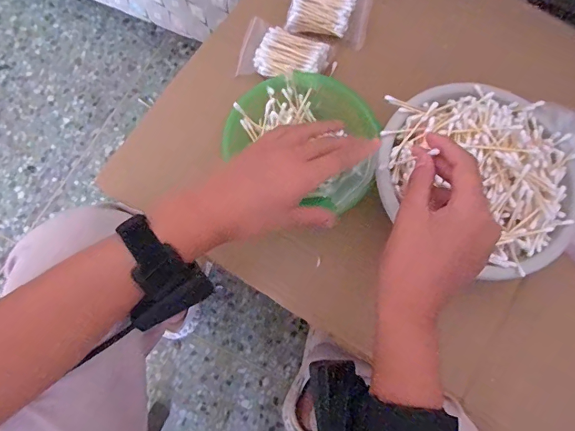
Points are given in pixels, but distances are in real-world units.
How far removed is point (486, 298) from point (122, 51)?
3.206ft

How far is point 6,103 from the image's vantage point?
37.03 inches

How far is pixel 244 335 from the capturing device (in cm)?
82.7

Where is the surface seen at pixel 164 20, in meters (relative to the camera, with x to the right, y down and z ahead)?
(-0.282, -0.445, 0.927)

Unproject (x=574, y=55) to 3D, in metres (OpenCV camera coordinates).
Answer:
(0.368, -0.206, 0.538)

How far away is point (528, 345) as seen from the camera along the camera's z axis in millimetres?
425

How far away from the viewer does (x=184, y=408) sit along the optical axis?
785 millimetres

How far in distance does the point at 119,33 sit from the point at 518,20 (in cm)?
88.9

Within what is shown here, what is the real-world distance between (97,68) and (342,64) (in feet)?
2.391

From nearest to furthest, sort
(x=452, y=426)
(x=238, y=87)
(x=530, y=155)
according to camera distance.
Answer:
(x=452, y=426)
(x=530, y=155)
(x=238, y=87)

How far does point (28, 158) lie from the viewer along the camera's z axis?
90.6cm

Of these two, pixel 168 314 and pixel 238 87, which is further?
pixel 238 87

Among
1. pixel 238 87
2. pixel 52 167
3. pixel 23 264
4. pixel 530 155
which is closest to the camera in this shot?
pixel 23 264

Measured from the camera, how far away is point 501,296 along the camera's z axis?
438mm

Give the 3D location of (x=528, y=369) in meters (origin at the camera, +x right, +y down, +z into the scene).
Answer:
(0.244, 0.156, 0.420)

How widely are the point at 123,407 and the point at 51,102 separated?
82.8 cm

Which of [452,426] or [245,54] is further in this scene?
[245,54]

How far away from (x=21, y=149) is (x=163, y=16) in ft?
1.449

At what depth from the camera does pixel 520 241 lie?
381mm

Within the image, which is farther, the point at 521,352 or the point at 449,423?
the point at 521,352

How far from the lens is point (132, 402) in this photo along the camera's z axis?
1.301 ft

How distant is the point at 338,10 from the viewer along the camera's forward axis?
484 millimetres

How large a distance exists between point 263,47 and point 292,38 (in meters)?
0.037
